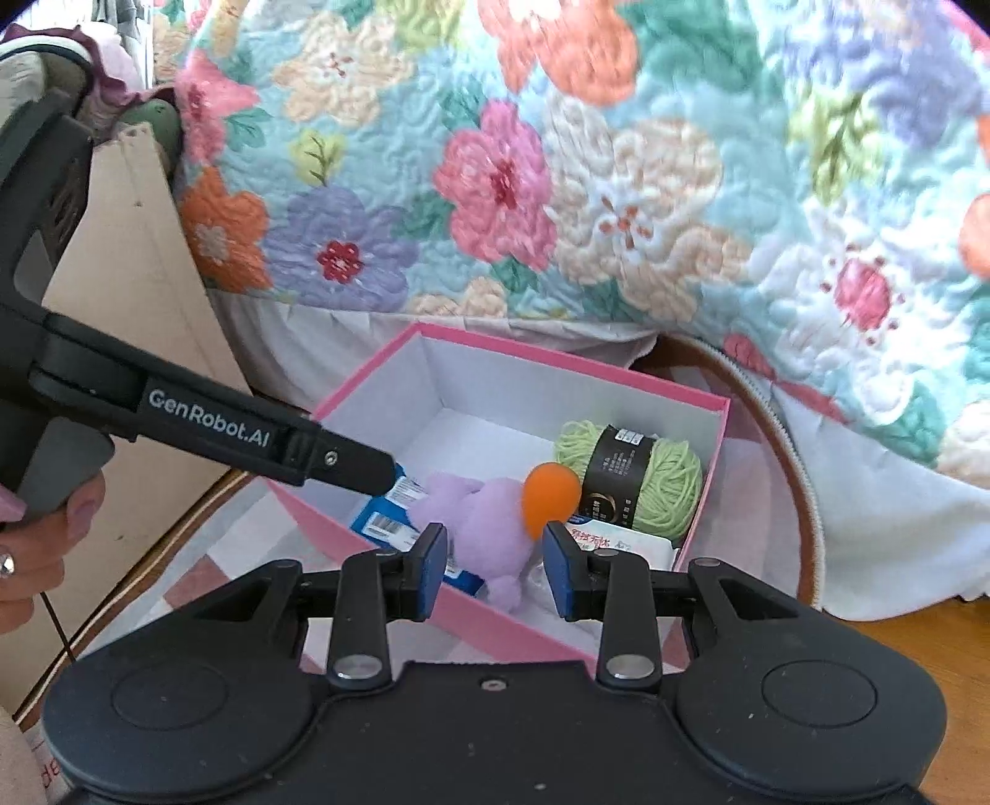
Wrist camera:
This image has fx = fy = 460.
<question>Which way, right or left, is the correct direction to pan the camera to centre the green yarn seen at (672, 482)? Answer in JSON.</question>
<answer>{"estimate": "right"}</answer>
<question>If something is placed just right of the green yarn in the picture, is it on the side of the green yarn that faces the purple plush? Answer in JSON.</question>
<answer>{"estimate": "no"}</answer>
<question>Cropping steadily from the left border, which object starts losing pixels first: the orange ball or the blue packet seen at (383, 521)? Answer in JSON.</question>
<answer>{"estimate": "the blue packet"}</answer>
